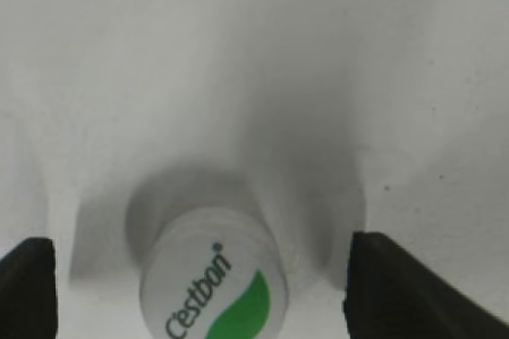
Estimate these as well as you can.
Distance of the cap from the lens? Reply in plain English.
The cap sits about 4.2 in away.
